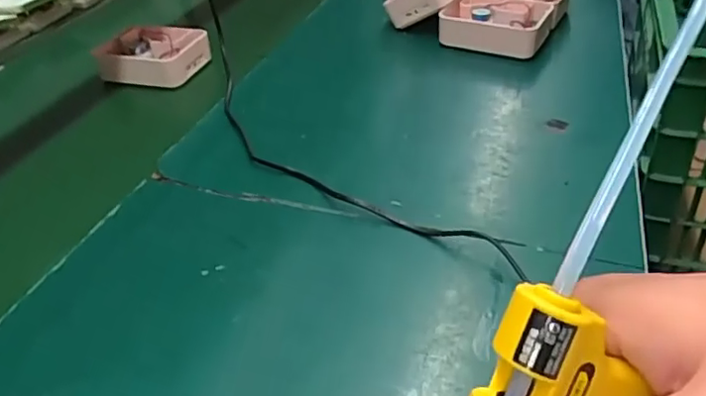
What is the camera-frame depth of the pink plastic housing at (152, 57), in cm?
76.9
